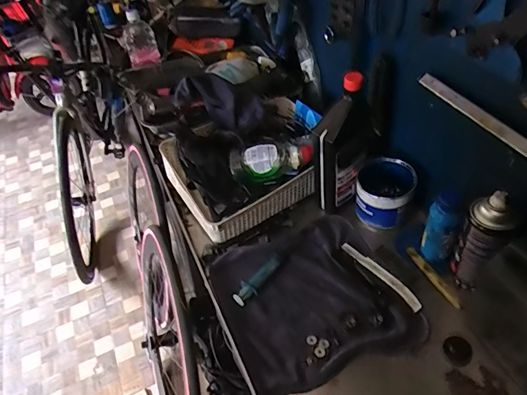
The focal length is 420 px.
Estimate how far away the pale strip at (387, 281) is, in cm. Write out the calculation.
Endpoints: (344, 243), (421, 309)
Physical size ≈ 17.0 cm
Size in the image = √((421 - 344)² + (309 - 243)²) = 101 px
Depth = focal length × physical size / size in the image = 420 × 17.0 / 101 = 70.7 cm
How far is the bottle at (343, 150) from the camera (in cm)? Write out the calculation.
Endpoints: (344, 74), (343, 203)
Physical size ≈ 22.8 cm
Size in the image = √((344 - 343)² + (203 - 74)²) = 129 px
Depth = focal length × physical size / size in the image = 420 × 22.8 / 129 = 74.2 cm
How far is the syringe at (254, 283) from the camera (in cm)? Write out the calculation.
Endpoints: (234, 301), (281, 258)
Physical size ≈ 10.8 cm
Size in the image = √((281 - 234)² + (301 - 258)²) = 64 px
Depth = focal length × physical size / size in the image = 420 × 10.8 / 64 = 70.9 cm
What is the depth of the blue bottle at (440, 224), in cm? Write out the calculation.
Endpoints: (451, 190), (432, 265)
Physical size ≈ 12.1 cm
Size in the image = √((451 - 432)² + (265 - 190)²) = 77 px
Depth = focal length × physical size / size in the image = 420 × 12.1 / 77 = 66.0 cm
